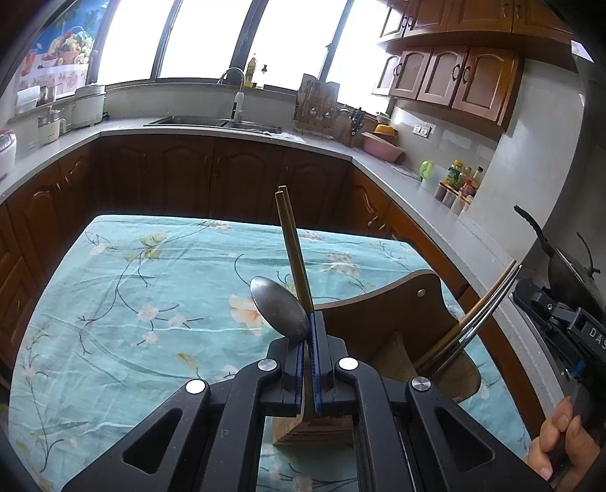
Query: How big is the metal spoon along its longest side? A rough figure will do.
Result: Estimated 3 centimeters.
